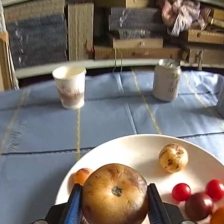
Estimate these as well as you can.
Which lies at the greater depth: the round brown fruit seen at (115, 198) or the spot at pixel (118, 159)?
the spot at pixel (118, 159)
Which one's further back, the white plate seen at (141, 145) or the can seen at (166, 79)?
the can
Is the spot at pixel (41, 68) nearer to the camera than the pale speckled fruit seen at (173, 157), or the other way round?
the pale speckled fruit seen at (173, 157)
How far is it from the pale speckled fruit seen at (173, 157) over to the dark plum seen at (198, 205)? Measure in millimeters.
about 79 mm
